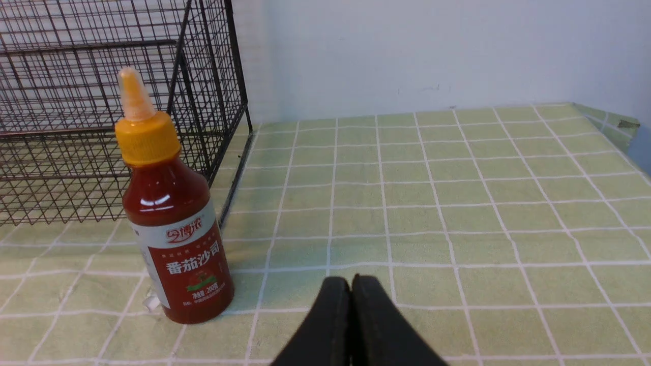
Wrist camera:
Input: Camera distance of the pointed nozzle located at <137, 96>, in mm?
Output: Approximately 252 mm.
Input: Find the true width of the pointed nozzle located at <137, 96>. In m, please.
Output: Around 0.015 m across.
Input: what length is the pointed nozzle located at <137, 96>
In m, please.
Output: 0.029 m.
